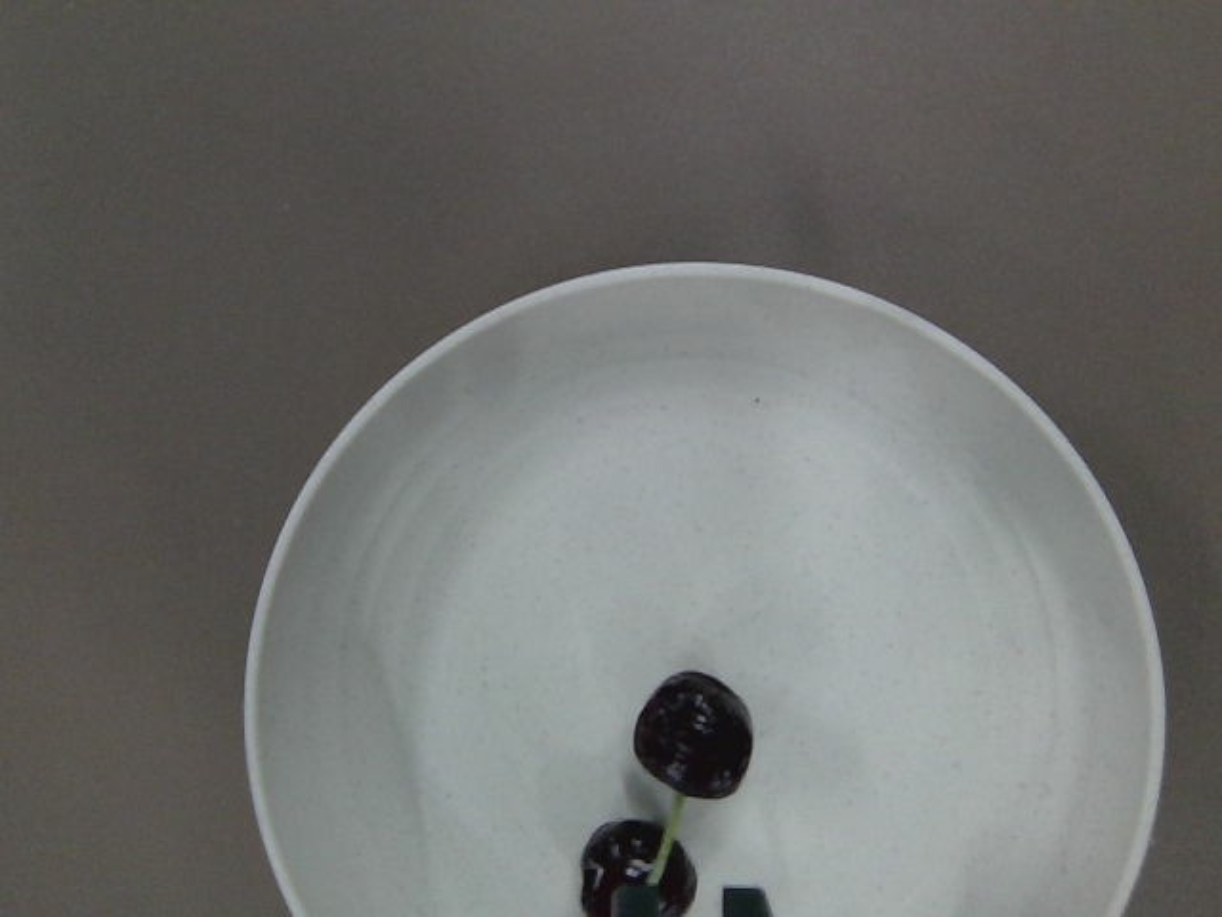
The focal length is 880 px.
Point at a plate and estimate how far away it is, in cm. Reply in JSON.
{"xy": [749, 476], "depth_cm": 21.7}
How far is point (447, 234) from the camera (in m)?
0.224
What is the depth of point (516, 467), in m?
0.218
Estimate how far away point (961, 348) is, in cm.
18.7
